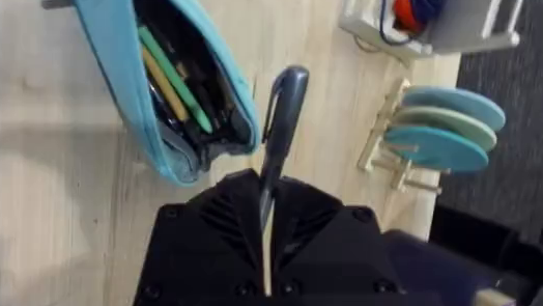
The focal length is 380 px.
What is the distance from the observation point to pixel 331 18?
1.448ft

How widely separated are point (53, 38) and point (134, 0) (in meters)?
0.078

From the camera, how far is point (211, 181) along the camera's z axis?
0.402 meters

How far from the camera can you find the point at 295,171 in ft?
1.475

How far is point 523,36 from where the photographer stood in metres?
2.049

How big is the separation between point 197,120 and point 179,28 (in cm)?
8.3

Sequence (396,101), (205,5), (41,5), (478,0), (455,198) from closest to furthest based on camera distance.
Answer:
(41,5) → (205,5) → (478,0) → (396,101) → (455,198)

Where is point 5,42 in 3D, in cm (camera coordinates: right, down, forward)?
(-21.6, -9.0, 30.4)

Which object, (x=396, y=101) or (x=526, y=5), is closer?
(x=396, y=101)

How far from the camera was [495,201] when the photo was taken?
2.150 metres

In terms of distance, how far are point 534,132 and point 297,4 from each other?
7.720ft

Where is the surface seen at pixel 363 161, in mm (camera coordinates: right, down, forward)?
(116, 11, 485)

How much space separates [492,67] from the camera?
6.458 feet

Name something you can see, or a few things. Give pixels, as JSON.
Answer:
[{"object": "grey pen", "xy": [280, 122]}]

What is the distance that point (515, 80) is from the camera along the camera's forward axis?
81.66 inches

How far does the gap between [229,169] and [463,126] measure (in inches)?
10.06

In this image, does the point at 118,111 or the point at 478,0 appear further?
the point at 478,0

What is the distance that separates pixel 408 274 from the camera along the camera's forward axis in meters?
0.477
